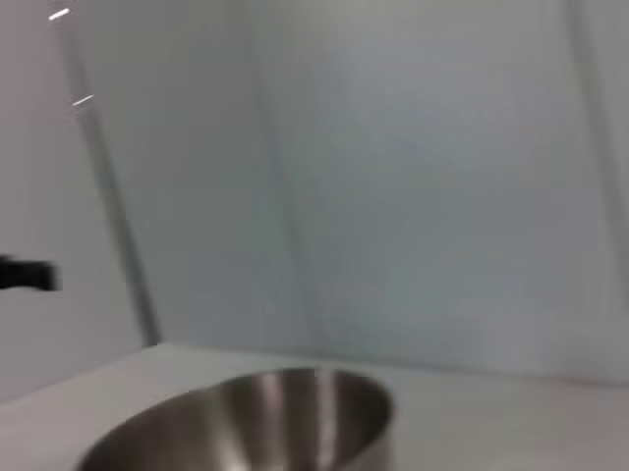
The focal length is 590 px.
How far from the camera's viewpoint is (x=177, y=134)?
873 mm

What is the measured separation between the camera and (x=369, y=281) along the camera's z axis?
72.2 centimetres

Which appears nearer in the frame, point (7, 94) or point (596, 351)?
point (596, 351)

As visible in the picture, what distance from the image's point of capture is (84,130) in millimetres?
1028

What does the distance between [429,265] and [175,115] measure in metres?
0.440

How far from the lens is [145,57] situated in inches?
34.33

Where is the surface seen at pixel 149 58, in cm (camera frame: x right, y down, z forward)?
(-24.7, -25.8, 86.6)

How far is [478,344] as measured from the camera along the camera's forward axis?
65.3 cm

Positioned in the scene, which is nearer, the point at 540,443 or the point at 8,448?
the point at 540,443

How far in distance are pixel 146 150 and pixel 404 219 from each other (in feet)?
1.526

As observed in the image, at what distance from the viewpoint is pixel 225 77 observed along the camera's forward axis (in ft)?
2.553

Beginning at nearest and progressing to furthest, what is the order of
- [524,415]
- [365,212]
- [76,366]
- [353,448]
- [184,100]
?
[353,448] → [524,415] → [365,212] → [184,100] → [76,366]

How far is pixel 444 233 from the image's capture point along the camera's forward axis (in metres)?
0.640

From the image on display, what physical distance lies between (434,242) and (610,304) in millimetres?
181

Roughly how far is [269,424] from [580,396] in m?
0.297

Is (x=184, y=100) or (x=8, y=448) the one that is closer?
(x=8, y=448)

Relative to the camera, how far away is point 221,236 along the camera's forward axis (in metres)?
0.873

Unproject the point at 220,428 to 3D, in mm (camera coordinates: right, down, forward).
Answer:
(-84, 160, 498)

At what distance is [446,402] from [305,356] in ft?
0.879

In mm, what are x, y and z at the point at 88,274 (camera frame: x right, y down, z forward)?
(-393, 64, 1015)

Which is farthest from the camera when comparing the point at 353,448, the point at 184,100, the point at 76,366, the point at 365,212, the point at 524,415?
the point at 76,366

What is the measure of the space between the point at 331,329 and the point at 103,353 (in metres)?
0.460

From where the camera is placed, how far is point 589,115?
52.0cm
